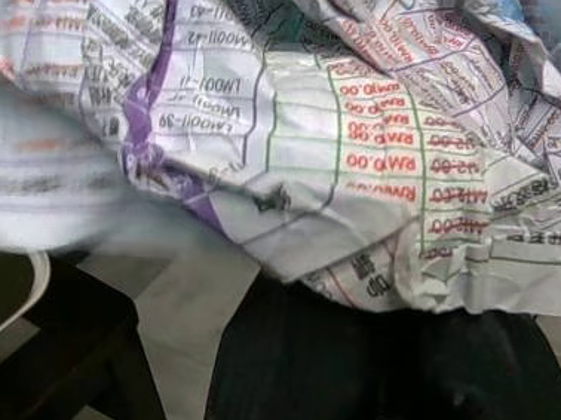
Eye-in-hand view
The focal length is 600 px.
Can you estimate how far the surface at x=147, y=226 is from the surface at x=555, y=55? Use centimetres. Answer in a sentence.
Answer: The direct distance between the surface at x=555, y=55 and the surface at x=147, y=226 works out to 6.9 cm.
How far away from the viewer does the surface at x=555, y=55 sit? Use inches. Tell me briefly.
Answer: The depth of the surface at x=555, y=55 is 3.7 in.
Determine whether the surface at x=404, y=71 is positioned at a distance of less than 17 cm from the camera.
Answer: yes
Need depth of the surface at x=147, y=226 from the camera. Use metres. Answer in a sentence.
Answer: Measured from the camera, the surface at x=147, y=226 is 0.066 m away.
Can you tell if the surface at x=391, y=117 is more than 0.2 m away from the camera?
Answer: no
